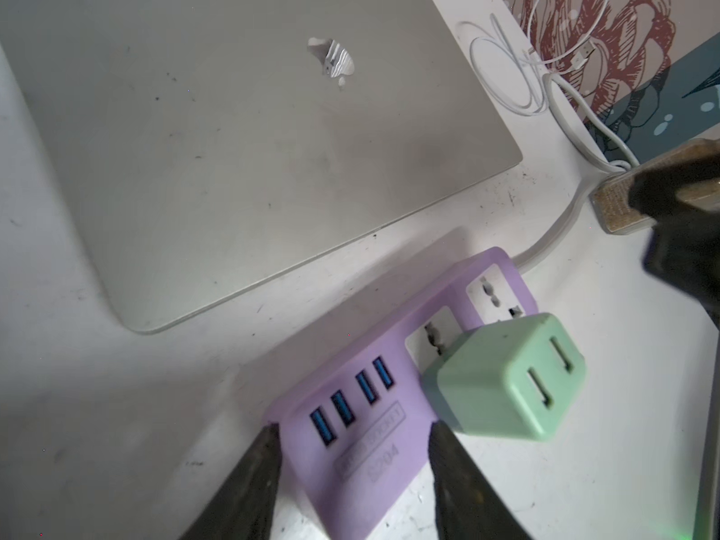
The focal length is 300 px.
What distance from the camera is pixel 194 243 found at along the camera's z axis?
0.404ft

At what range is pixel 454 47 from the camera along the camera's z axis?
0.882ft

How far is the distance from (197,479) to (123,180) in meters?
0.111

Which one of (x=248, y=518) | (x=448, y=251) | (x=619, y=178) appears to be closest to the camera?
(x=248, y=518)

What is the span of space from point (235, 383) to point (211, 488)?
1.36 inches

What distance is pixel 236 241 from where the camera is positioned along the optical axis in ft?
0.429

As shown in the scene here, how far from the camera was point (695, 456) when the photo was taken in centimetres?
27.5

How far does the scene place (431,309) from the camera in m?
0.146

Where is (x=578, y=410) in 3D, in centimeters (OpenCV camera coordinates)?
(15.5, 9.3, 22.1)

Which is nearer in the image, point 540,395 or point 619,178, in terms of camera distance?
point 540,395

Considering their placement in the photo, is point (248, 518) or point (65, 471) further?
point (65, 471)

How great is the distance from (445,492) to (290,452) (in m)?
0.050

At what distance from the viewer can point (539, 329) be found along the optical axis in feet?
0.356

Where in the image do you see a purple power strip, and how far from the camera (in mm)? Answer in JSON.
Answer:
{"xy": [371, 444], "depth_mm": 114}

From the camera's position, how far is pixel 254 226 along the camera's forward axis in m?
0.136

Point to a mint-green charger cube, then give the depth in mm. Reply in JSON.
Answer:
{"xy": [506, 388], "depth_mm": 96}

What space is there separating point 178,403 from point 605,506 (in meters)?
0.266

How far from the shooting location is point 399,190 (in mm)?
186

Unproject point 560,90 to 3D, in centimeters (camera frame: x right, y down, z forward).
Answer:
(25.2, -21.2, 38.4)
